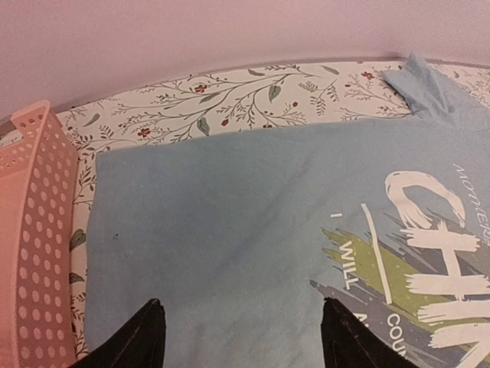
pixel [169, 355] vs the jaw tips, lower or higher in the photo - lower
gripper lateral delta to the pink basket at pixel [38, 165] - 18.5 cm to the left
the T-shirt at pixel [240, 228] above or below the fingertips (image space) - above
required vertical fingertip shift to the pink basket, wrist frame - 2.0 cm up
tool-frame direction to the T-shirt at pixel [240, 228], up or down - down
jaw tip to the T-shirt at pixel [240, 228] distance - 13.1 cm
